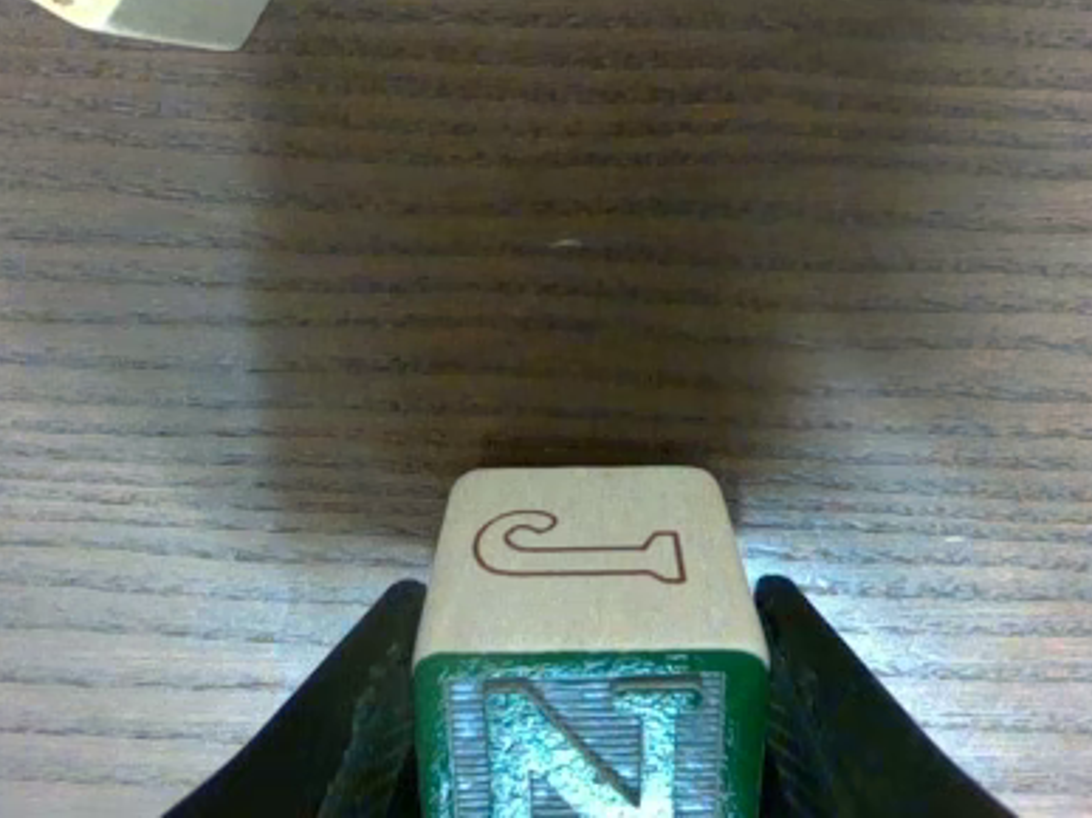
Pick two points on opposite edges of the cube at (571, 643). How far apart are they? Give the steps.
Actual span ≈ 2.8 cm
Edges: (419, 643), (763, 643)
Span in pixels = 763 - 419 = 344 px
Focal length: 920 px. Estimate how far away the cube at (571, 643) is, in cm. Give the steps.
Depth = focal length · actual span / span in pixels = 920 · 2.8 / 344 = 7.5 cm
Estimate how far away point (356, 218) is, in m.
0.100
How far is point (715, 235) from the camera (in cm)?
10.1
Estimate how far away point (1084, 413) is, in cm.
10.6
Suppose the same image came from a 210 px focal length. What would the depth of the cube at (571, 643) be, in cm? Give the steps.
Depth = focal length · actual span / span in pixels = 210 · 2.8 / 344 = 1.7 cm
